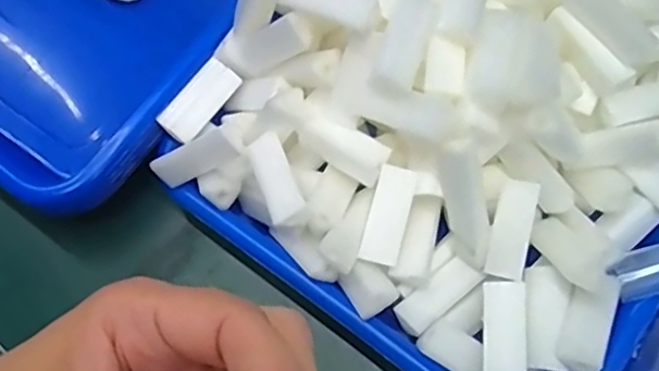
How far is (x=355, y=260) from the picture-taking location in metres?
0.288

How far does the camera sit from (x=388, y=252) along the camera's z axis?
29.0cm

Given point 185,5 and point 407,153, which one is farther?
point 185,5

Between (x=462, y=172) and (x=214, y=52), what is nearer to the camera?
(x=462, y=172)

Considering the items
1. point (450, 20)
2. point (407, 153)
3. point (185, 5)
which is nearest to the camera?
point (450, 20)

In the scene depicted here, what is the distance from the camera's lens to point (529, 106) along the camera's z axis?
265 mm

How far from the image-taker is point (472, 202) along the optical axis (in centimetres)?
29.3

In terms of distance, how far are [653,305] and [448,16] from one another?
6.29 inches

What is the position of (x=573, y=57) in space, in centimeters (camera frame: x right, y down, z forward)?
(11.7, -6.1, 29.9)

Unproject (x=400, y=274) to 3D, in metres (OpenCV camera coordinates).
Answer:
(0.033, 0.041, 0.289)

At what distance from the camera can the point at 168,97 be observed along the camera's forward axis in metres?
0.323

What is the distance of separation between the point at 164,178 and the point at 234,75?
0.065 metres

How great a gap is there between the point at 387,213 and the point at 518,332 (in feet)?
0.258

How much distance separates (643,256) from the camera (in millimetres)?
288

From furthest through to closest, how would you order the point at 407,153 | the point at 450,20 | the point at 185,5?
the point at 185,5
the point at 407,153
the point at 450,20

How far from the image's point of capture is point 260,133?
301mm

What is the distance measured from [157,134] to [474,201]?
165mm

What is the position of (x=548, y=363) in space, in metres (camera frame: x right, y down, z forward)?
(0.096, 0.078, 0.272)

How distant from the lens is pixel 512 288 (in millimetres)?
283

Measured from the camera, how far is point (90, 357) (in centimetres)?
17.7

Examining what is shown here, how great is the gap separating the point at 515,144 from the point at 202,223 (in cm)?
16.0

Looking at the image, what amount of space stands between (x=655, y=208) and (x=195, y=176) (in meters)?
0.223

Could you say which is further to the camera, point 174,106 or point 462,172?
point 174,106
